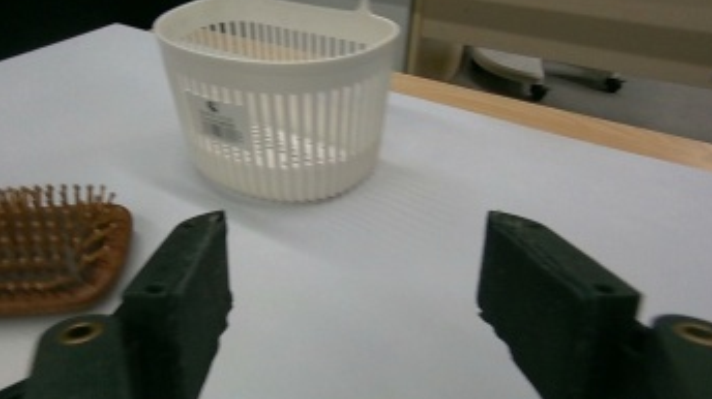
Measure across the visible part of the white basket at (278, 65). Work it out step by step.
True size ~ 13.9 cm
Opposite edges: (181, 114), (392, 54)
Apparent size = sqrt((392 - 181)**2 + (114 - 54)**2) = 219 px
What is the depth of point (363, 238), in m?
0.279
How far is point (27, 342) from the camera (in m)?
0.222
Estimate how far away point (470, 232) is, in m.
0.283
